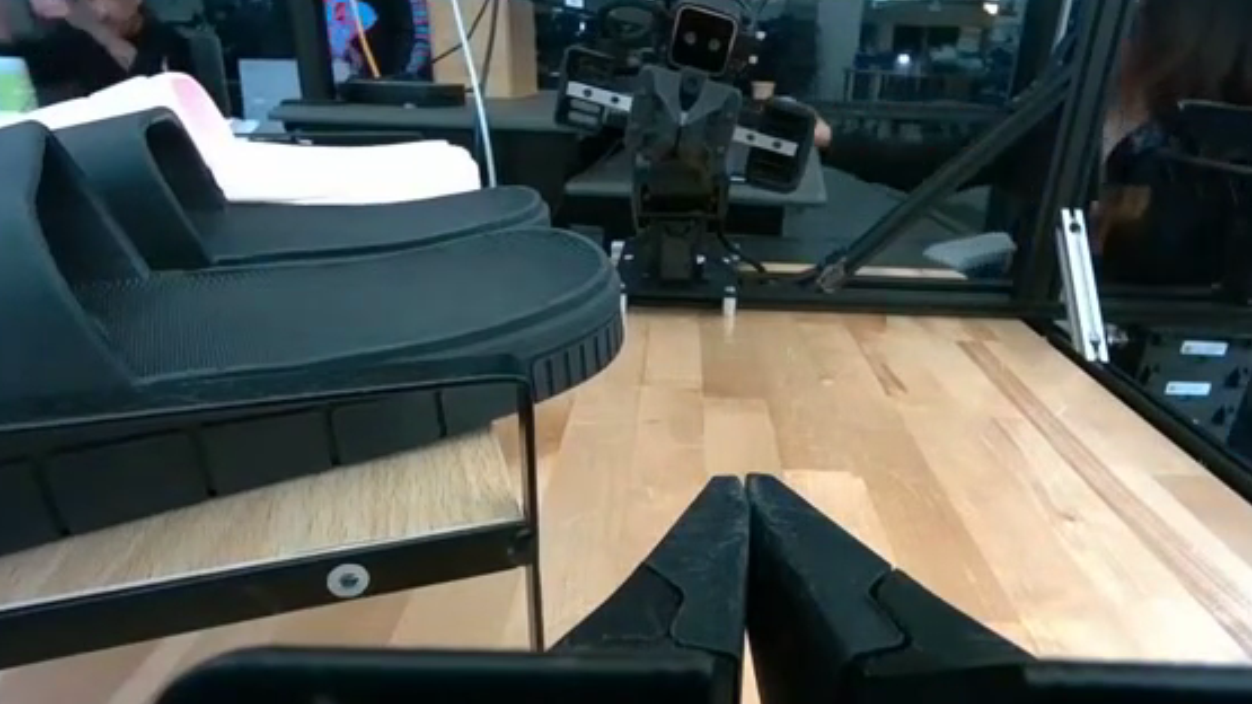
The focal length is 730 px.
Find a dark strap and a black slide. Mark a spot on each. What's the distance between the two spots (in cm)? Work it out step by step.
Dark strap: at (136, 154), depth ≈ 19.5 cm
Black slide: at (80, 326), depth ≈ 11.7 cm
Offset across the image ≈ 7.2 cm
Depth offset = 19.5 - 11.7 = 7.8 cm
Total distance = √(offset across the image² + depth offset²) = √(7.2² + 7.8²) = 10.6 cm
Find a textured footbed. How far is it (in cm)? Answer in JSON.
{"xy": [256, 233], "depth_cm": 23.7}
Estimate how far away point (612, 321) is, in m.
0.185
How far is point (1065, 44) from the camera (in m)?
0.654
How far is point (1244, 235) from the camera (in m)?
0.738
